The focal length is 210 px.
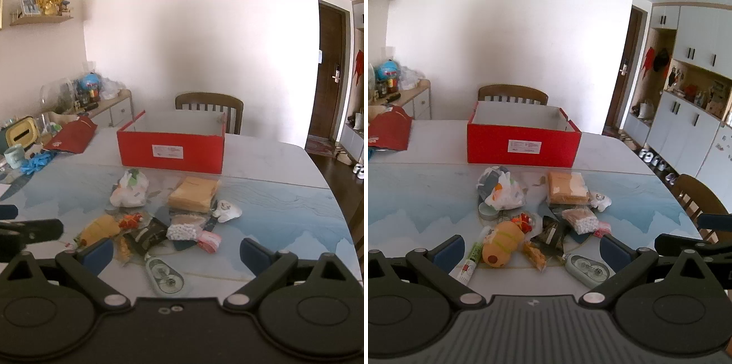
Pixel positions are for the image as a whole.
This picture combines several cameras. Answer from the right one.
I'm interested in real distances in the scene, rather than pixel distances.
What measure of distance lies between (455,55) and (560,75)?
694 mm

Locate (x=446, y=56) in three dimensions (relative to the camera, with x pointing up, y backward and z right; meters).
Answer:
(0.798, -1.029, -0.627)

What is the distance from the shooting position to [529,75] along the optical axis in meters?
1.233

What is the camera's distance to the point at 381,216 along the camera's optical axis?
0.303m

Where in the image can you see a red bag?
(388,132)

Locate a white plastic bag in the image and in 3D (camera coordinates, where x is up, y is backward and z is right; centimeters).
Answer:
(501,191), at (-1.7, -36.4, -8.5)

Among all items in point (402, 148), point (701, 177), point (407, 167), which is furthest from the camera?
point (701, 177)

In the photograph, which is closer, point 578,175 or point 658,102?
point 578,175

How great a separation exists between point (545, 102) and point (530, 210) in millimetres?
1017

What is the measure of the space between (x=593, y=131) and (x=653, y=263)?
159.0 centimetres

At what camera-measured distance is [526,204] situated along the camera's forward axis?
1.391 feet

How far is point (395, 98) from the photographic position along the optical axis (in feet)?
2.569

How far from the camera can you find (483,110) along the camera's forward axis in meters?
0.619

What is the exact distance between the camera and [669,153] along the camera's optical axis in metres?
2.248

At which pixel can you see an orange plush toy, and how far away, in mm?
(501, 245), 281 mm

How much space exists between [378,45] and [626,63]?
3149 millimetres

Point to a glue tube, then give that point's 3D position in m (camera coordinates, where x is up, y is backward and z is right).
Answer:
(470, 260), at (-0.115, -0.274, -0.113)

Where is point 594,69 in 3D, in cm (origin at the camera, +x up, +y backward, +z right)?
(77.1, -128.1, 32.2)

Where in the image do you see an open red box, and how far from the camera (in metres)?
(522,144), 0.498 metres

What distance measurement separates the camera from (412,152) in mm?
499

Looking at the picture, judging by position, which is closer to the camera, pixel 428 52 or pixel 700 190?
pixel 700 190

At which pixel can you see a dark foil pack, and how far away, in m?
[550, 235], 0.330 m

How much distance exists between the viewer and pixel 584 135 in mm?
799
